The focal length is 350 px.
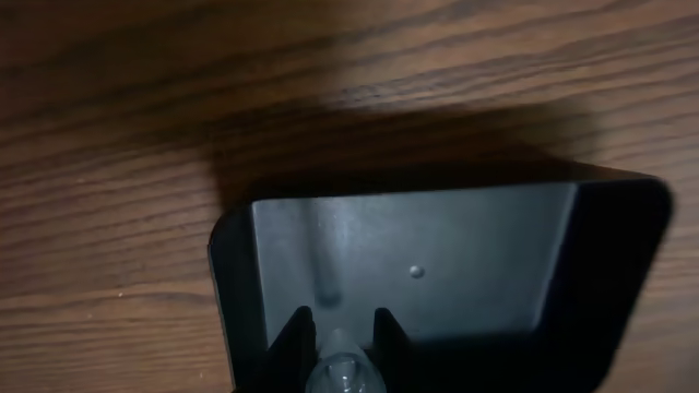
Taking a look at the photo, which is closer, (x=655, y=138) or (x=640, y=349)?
(x=655, y=138)

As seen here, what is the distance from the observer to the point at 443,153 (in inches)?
6.38

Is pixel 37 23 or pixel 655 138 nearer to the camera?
pixel 37 23

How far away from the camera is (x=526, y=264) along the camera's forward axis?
0.621 feet

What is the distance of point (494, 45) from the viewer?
0.482 ft

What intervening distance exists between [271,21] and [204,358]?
17.1 centimetres

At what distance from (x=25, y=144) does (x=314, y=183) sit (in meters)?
0.113

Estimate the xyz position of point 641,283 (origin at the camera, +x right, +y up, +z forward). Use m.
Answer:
(0.131, -0.037, 0.153)

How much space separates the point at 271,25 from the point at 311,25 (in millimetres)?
15

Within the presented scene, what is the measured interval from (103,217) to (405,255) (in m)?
0.139

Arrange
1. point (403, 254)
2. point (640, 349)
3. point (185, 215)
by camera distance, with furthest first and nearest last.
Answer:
1. point (640, 349)
2. point (403, 254)
3. point (185, 215)

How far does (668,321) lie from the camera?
23.8 centimetres

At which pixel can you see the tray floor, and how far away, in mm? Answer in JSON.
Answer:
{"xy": [459, 251], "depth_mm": 181}

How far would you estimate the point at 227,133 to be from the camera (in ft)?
0.474

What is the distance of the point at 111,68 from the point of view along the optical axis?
129 millimetres

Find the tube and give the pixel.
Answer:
[341,369]

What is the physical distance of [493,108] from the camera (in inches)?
6.19

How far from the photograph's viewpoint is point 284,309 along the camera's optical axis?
0.181 m

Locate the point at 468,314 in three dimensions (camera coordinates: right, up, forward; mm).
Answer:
(70, -66, 198)
